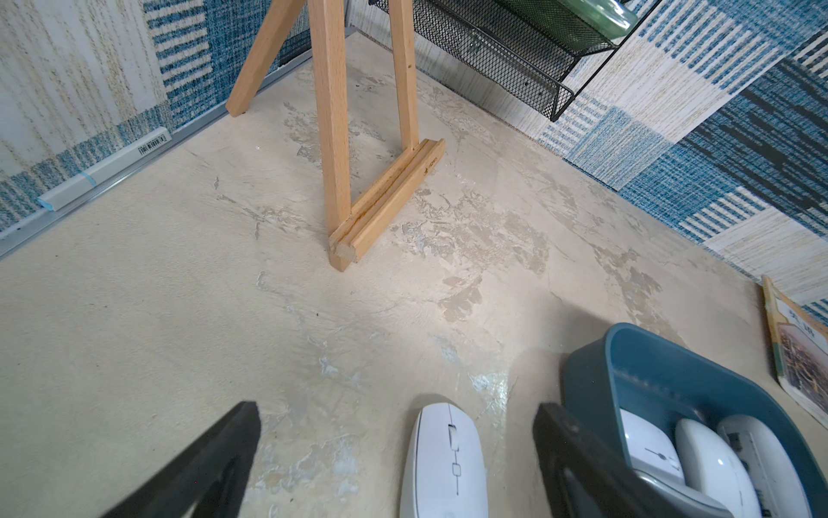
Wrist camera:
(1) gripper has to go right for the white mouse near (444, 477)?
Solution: yes
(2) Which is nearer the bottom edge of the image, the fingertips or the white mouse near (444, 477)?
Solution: the white mouse near (444, 477)
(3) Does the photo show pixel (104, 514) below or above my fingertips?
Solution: below
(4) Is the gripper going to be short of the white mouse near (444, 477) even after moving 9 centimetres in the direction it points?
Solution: no
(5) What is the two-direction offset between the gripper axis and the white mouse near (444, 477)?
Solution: 2.9 centimetres right; 12.3 centimetres down
